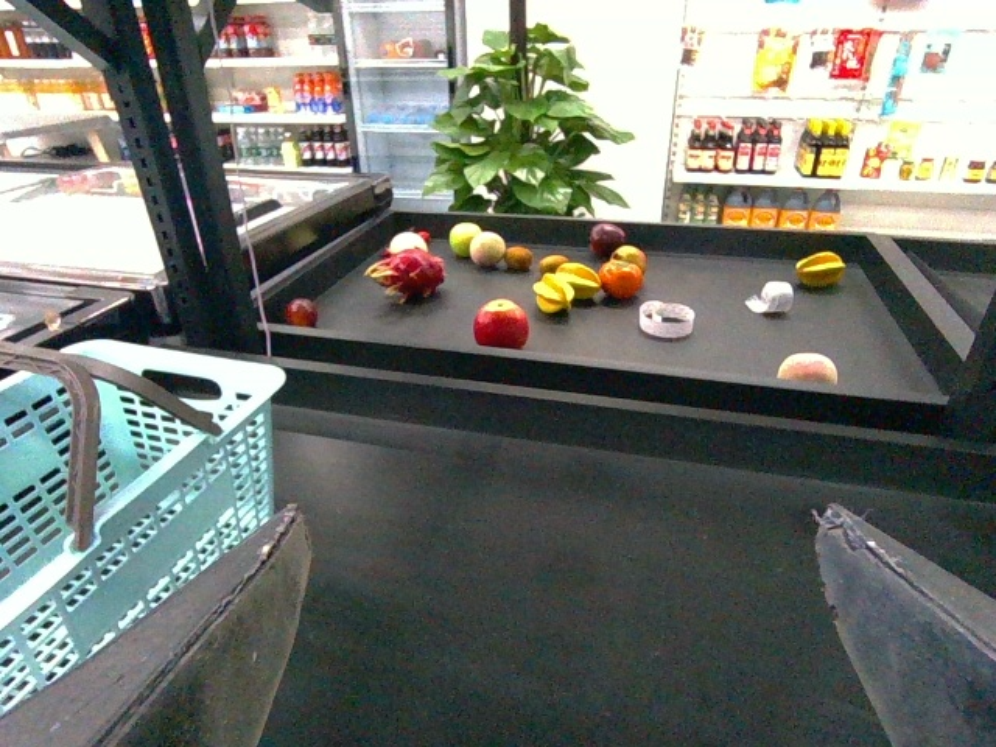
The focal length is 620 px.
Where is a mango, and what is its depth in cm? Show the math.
Location: (808, 369)
Edges: (781, 365), (836, 369)
Apparent size = √((836 − 781)² + (369 − 365)²) = 55 px
Real size ≈ 7.8 cm
Depth = focal length × real size / apparent size = 620 × 7.8 / 55 = 87.9 cm
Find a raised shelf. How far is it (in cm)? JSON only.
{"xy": [716, 350], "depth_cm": 106.4}
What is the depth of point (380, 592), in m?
0.621
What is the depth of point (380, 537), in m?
0.682
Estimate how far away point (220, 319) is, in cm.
96.9
